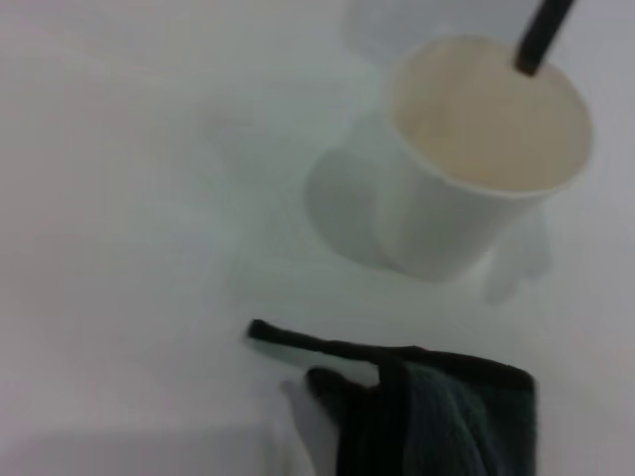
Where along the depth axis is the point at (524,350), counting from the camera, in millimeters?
249 millimeters
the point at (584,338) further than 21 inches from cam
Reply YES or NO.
NO
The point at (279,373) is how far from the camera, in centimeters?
23.2 centimeters
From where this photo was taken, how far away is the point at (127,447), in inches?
8.4 inches
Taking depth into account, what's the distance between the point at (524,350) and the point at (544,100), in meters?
0.102 meters
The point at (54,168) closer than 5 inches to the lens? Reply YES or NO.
NO
